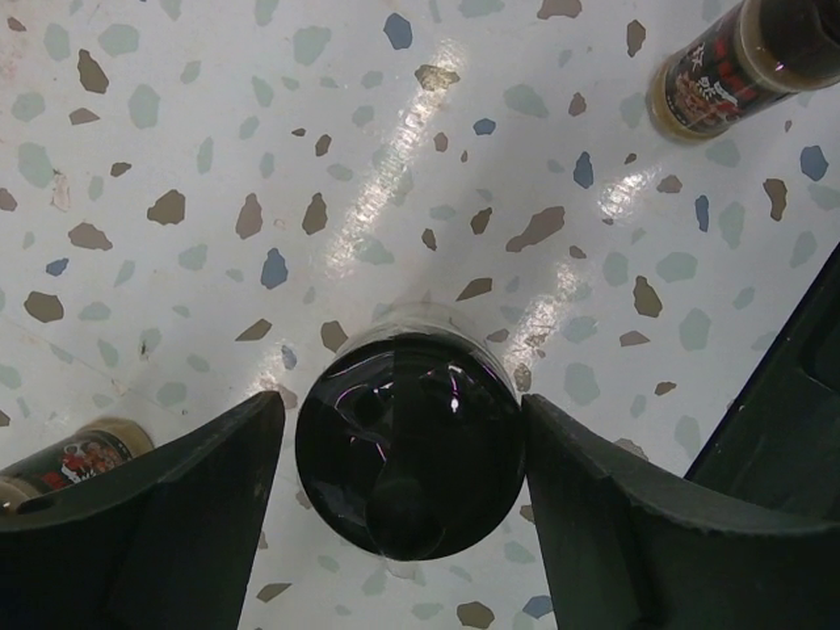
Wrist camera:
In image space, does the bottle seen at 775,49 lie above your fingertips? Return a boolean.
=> True.
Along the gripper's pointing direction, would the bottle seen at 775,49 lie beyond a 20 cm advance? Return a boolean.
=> False
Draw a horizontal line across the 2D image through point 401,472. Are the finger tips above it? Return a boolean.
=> True.
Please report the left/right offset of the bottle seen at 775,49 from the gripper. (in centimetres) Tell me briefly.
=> That's 11.0 cm right.
